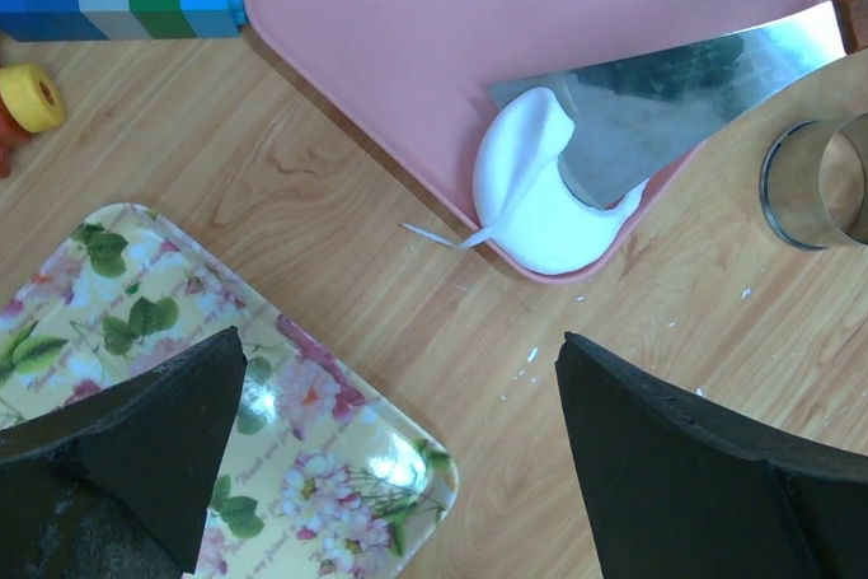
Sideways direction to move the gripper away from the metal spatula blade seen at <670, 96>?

left

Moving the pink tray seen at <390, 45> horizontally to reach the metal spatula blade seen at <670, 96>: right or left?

right

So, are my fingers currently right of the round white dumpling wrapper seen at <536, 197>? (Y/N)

N

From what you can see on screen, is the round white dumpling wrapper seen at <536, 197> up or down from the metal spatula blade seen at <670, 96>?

down

